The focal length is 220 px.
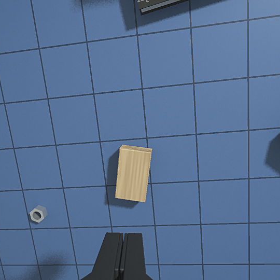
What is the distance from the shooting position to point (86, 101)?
232 mm

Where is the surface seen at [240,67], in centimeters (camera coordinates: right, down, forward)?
(9.6, -6.9, 21.0)

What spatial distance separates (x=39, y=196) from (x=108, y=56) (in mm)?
179

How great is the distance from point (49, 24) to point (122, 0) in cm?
7.7

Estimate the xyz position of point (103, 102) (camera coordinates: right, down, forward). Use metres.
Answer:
(-0.038, -0.039, 0.230)

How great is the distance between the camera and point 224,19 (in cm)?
20.4

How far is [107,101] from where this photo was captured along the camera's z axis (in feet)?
0.752

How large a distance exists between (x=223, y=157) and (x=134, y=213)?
116 mm

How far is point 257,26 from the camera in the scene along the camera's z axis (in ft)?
0.663

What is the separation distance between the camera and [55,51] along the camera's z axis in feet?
0.737

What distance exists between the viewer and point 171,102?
0.223m

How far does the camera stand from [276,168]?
22.5 cm

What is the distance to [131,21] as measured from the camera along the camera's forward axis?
212mm

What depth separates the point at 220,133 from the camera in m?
0.224

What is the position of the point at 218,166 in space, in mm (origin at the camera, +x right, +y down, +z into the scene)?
(82, 28, 231)

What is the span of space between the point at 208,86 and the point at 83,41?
0.432ft

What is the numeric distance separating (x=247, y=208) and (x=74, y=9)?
0.271m
